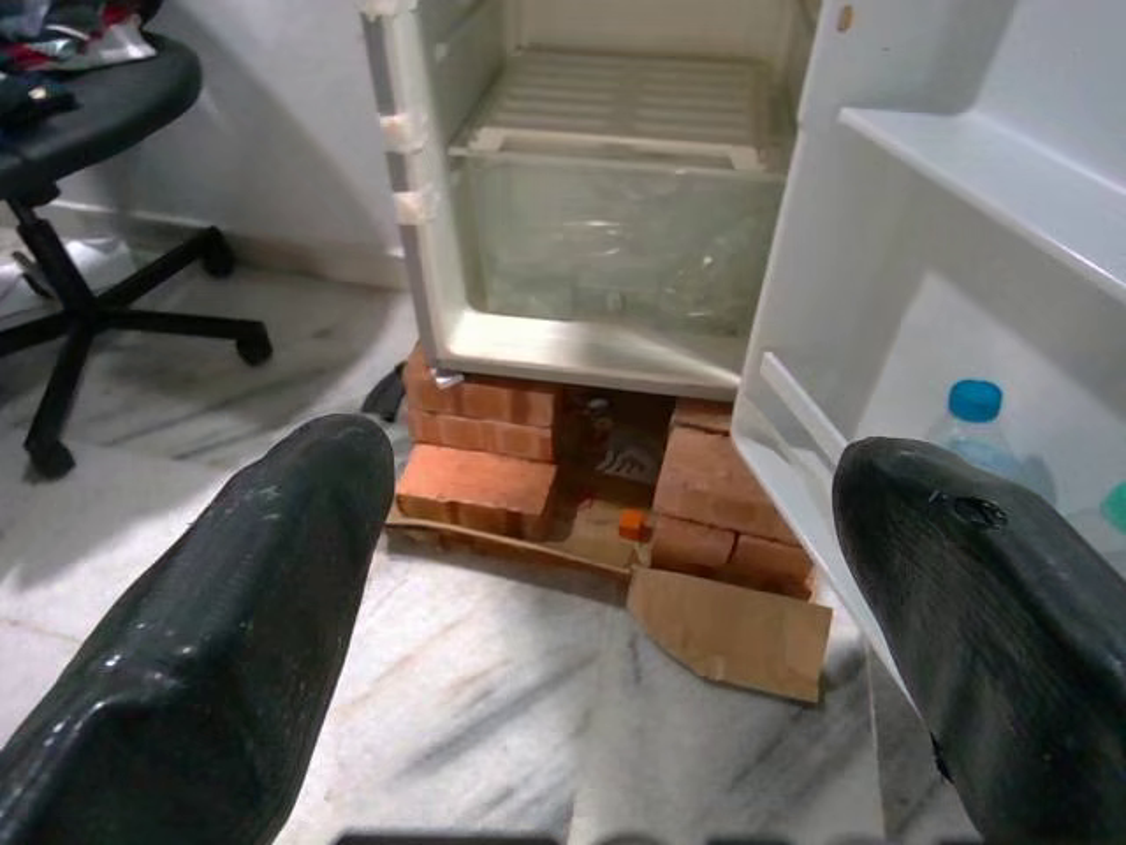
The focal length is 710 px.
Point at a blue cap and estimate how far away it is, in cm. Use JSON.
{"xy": [975, 400], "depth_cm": 44.9}
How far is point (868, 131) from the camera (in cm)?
47.2
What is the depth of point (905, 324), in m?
0.57
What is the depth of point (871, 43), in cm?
47.3
